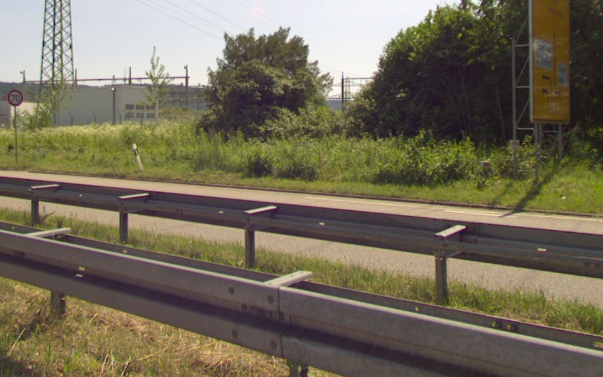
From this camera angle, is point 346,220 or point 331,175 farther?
point 331,175

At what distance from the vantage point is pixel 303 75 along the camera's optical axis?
31.1m

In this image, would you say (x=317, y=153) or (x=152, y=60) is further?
(x=152, y=60)

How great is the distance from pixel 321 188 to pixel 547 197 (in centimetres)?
549

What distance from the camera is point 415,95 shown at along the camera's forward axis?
2679 centimetres

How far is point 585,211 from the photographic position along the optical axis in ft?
46.8

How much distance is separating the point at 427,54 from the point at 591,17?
5841 millimetres

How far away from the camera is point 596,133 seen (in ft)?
81.8

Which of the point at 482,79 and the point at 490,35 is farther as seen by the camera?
the point at 482,79

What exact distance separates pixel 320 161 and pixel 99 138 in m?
16.3

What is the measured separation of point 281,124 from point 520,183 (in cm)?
1384

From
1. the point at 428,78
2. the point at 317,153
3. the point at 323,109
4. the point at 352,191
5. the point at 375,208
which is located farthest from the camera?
the point at 323,109

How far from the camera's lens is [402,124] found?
85.0 feet

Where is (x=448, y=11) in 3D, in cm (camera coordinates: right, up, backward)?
(535, 636, -2401)

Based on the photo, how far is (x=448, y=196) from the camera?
15.9 metres

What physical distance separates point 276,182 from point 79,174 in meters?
8.80

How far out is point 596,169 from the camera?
17.8 m

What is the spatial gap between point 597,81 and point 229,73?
1640cm

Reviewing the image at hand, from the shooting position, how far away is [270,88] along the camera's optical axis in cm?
2958

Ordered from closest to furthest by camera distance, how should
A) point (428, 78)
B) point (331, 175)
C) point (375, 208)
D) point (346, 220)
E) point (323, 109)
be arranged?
point (346, 220), point (375, 208), point (331, 175), point (428, 78), point (323, 109)

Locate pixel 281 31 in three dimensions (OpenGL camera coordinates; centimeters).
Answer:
(-111, 862, -3587)

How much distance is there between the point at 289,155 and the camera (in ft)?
64.4

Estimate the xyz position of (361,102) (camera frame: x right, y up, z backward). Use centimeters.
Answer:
(248, 355, -2731)
